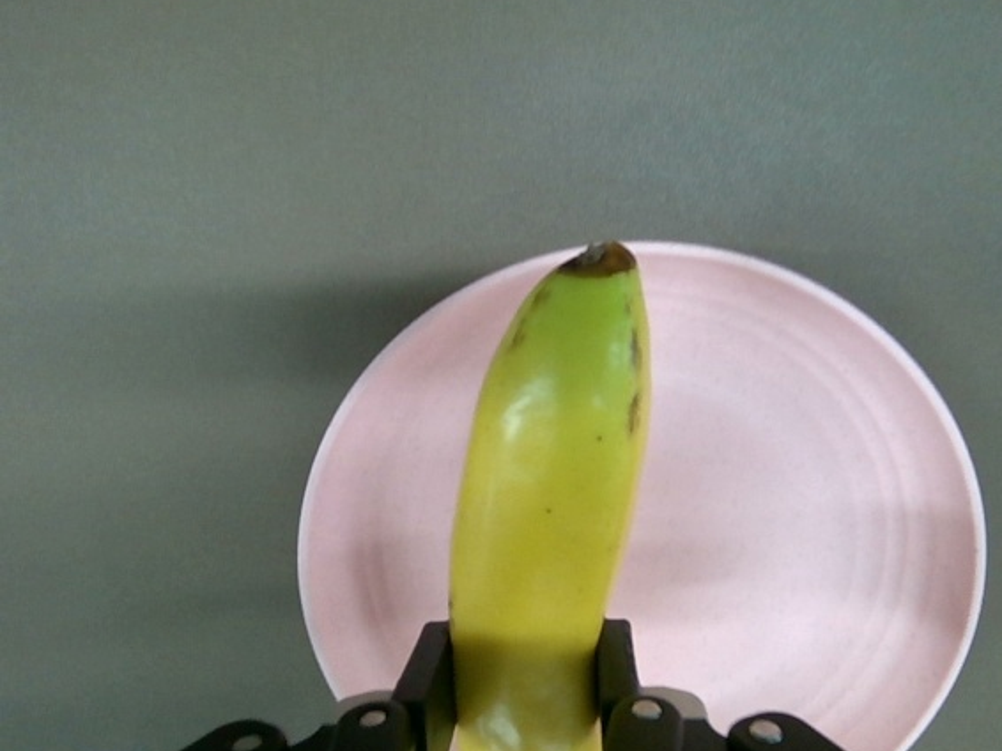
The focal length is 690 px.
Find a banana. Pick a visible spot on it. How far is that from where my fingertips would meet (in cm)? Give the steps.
Where the fingertips would meet: at (525, 658), depth ≈ 16.4 cm
Banana: at (556, 449), depth ≈ 12.5 cm
Forward = object depth − fingertip depth = 12.5 − 16.4 = -3.9 cm
Right of the fingertips ≈ 0.8 cm
Down from the fingertips ≈ -5.2 cm
Total distance = √(forward² + right² + down²) = √((-3.9)² + 0.8² + (-5.2)²) = 6.5 cm
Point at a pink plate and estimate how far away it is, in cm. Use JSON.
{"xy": [801, 578], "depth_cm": 21.5}
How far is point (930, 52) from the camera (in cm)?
18.3
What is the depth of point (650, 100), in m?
0.188
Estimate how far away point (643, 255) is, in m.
0.181
